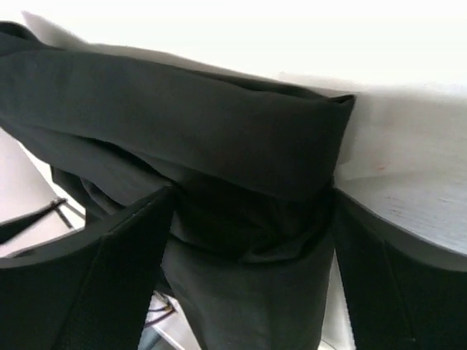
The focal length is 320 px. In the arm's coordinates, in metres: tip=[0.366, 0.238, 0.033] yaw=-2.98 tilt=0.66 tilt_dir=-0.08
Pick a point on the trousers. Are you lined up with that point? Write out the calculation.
Trousers: at (249, 227)
Where the gripper would land if lowered vertically: (251, 192)
Gap right in the picture ≈ 0.012 m
Gap up in the picture ≈ 0.000 m
Picture right, in the arm's axes = (cos(yaw), sin(yaw)) = (cos(-2.98), sin(-2.98)) = (-0.987, -0.161)
Picture up, in the arm's axes = (-sin(yaw), cos(yaw)) = (0.161, -0.987)
Move = gap right × picture right + gap up × picture up = 0.012 × (-0.987, -0.161) + 0.000 × (0.161, -0.987) = (-0.012, -0.002) m
New position = tip + move = (0.366, 0.238) + (-0.012, -0.002) = (0.354, 0.236) m
Distance to move = √((-0.012)² + (-0.002)²) = 0.012 m
Lined up (within 0.02 m)? 0.012 < 0.02, so yes
